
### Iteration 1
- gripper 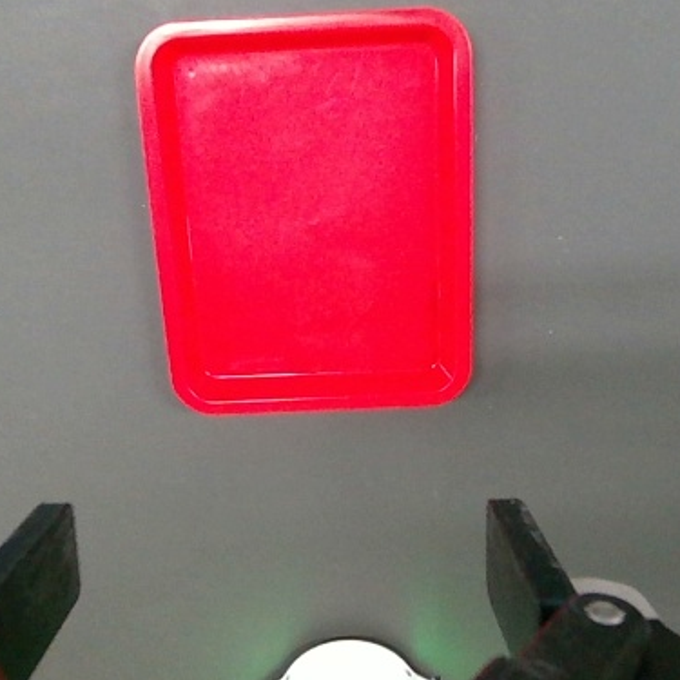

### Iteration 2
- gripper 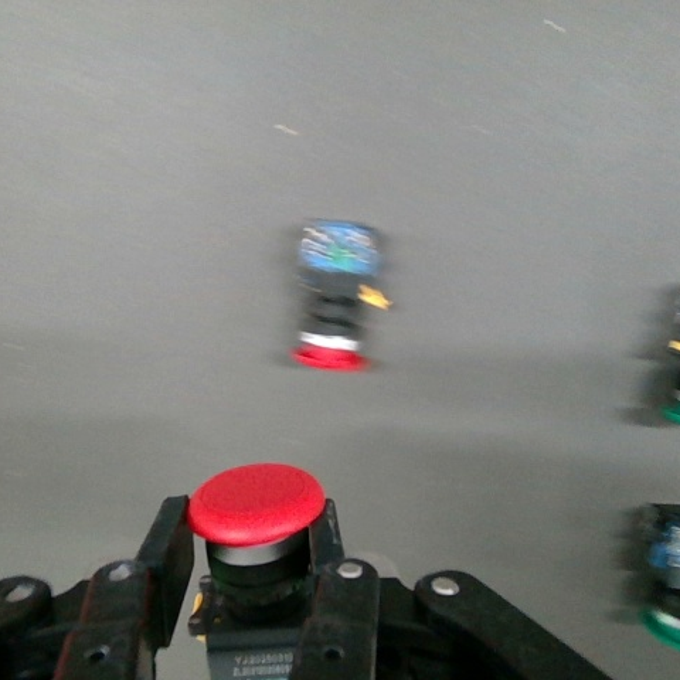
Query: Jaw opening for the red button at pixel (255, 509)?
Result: 3.7 centimetres.
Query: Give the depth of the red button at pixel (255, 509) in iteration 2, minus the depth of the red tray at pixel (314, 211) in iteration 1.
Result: -45.7 centimetres.
